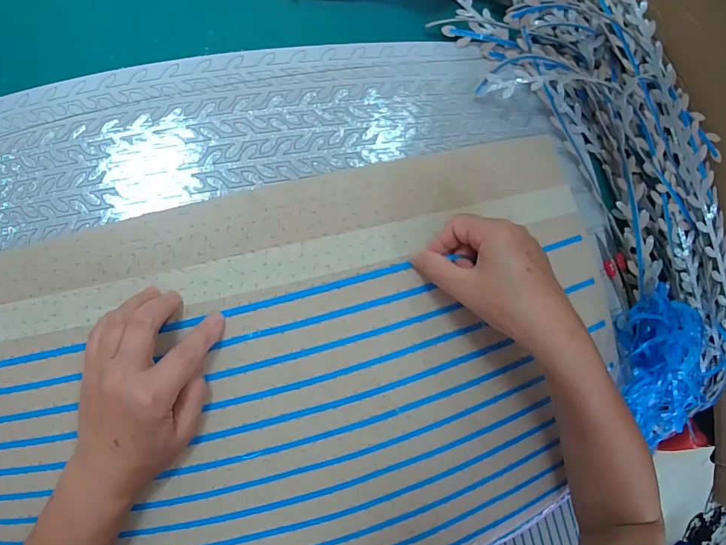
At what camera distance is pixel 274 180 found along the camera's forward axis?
0.37m

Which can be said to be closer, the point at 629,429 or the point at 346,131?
the point at 629,429

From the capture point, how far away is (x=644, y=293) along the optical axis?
0.44m

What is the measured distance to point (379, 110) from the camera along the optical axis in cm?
40.7

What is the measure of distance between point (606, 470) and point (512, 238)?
207 mm

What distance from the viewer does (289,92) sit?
0.39 m

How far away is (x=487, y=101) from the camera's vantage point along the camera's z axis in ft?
1.44

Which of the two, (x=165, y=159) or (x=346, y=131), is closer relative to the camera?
(x=165, y=159)

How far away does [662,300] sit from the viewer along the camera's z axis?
0.39 meters

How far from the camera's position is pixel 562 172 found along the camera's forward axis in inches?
17.41

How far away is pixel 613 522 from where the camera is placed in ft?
1.01

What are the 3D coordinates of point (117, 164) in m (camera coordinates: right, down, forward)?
(-0.203, -0.088, 0.337)

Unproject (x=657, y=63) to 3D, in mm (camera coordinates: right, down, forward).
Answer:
(322, -209, 379)

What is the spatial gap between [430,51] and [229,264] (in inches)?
11.62

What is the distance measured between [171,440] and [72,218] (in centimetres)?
19.6

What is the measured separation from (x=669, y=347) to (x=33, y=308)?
1.847 feet

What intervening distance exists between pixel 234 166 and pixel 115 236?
0.379 ft

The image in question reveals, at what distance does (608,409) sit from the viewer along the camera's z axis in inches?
12.16

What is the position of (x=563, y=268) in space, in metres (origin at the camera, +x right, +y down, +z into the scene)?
(0.205, 0.000, 0.438)

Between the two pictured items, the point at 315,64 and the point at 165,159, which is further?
the point at 315,64

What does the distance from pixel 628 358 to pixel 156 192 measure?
0.48m
